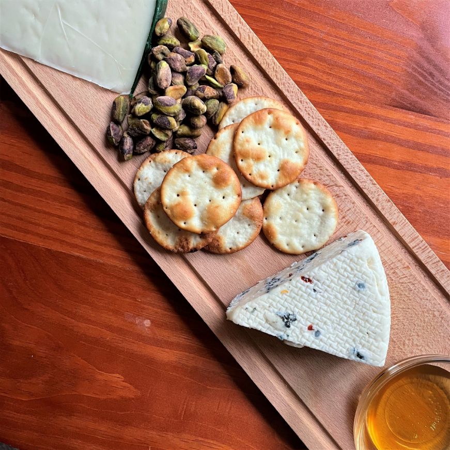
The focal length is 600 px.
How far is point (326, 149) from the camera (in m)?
0.386
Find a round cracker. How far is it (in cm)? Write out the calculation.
Location: (270, 148)
Edges: (266, 109), (275, 188)
Size in pixels = √((275 - 266)² + (188 - 109)²) = 80 px
Physical size ≈ 4.9 cm
Depth = focal length × physical size / size in pixels = 600 × 4.9 / 80 = 36.8 cm
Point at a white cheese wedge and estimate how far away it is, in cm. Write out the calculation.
Location: (325, 303)
Edges: (228, 309), (389, 298)
Size in pixels = √((389 - 228)² + (309 - 298)²) = 161 px
Physical size ≈ 9.7 cm
Depth = focal length × physical size / size in pixels = 600 × 9.7 / 161 = 36.1 cm
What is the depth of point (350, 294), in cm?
36.0
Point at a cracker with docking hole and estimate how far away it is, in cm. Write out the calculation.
Location: (200, 194)
Edges: (163, 205), (238, 180)
Size in pixels = √((238 - 163)² + (205 - 180)²) = 79 px
Physical size ≈ 4.9 cm
Depth = focal length × physical size / size in pixels = 600 × 4.9 / 79 = 37.2 cm
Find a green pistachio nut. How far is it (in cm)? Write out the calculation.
Location: (126, 146)
Edges: (126, 132), (126, 160)
Size in pixels = 160 - 132 = 28 px
Physical size ≈ 1.8 cm
Depth = focal length × physical size / size in pixels = 600 × 1.8 / 28 = 38.6 cm
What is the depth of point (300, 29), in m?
0.399
